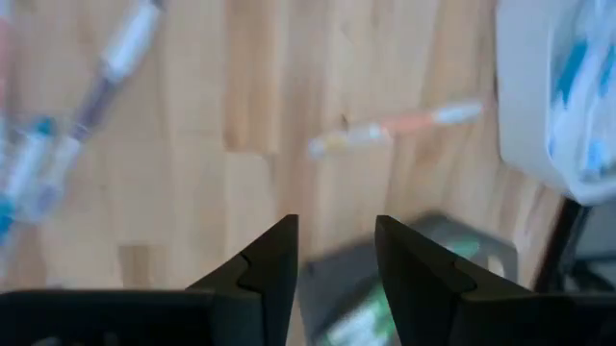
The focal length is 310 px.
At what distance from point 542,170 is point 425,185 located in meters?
0.10

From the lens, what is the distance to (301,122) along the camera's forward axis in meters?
0.27

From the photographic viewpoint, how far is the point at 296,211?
292 mm

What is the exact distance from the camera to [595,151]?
0.33 m

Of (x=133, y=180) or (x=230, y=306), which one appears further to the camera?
(x=133, y=180)

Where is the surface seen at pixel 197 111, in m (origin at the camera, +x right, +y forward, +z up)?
(-0.084, 0.242, 0.049)

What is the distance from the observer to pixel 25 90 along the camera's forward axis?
21.0cm

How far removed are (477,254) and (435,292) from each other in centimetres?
24.9

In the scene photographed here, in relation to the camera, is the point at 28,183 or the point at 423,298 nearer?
the point at 423,298

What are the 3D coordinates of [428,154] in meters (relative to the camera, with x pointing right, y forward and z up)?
(0.120, 0.309, 0.020)

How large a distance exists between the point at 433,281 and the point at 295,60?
218 millimetres

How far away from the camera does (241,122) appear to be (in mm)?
253

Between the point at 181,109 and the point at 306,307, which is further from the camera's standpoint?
the point at 306,307

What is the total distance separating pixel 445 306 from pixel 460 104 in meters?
0.28

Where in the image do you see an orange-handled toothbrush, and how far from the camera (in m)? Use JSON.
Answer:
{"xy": [395, 129], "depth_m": 0.288}

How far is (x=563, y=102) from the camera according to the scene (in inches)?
11.40

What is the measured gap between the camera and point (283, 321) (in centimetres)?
7.9

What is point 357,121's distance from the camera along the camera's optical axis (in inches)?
10.97
